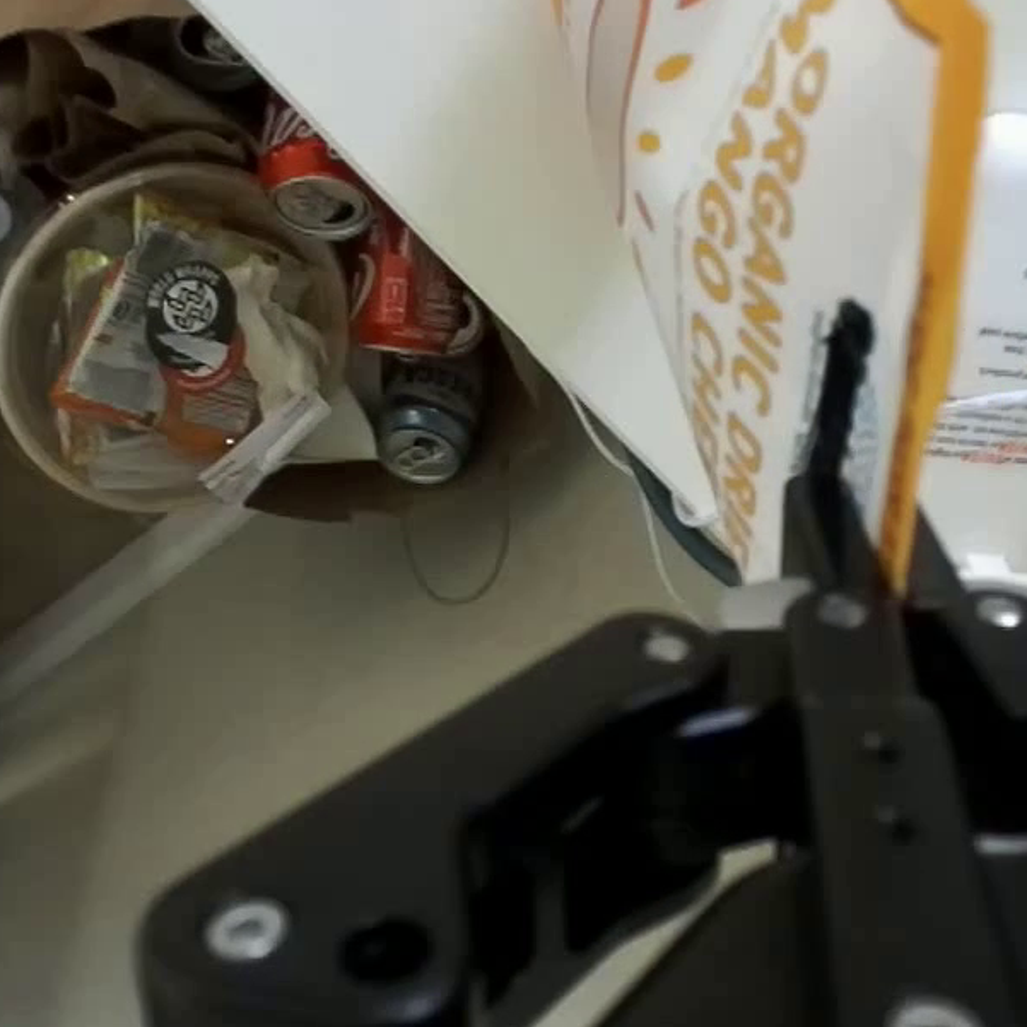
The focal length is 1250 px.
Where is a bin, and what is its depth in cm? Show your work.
Location: (325, 293)
Endpoints: (142, 168), (191, 510)
Apparent size = √((191 − 142)² + (510 − 168)²) = 345 px
Physical size ≈ 20.1 cm
Distance from the camera = focal length × physical size / apparent size = 1250 × 20.1 / 345 = 72.8 cm
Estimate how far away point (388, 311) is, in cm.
75.3
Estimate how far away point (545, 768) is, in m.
0.10
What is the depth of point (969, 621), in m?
0.13
